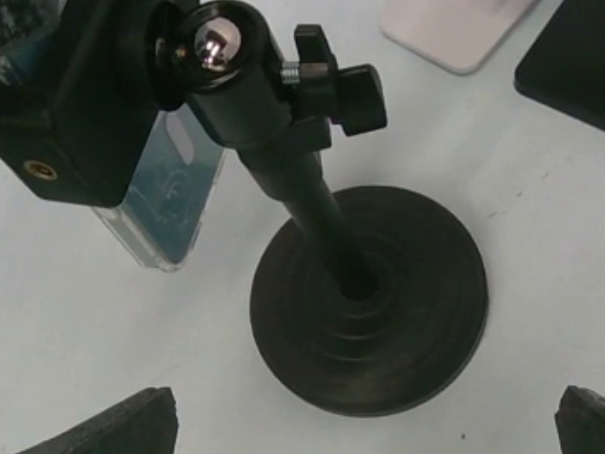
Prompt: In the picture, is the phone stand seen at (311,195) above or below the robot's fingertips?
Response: above

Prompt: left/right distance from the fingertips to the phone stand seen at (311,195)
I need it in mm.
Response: left: 17 mm

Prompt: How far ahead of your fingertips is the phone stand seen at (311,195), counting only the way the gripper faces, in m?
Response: 0.088 m

